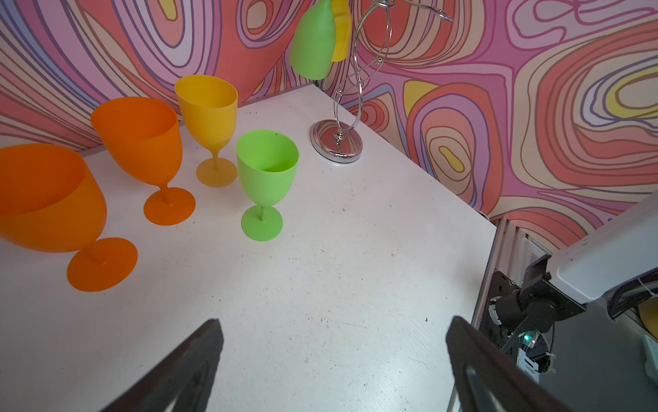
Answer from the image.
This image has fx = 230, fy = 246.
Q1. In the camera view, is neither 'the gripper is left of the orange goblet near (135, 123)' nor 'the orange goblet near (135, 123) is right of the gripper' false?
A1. no

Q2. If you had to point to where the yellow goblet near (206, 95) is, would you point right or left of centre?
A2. left

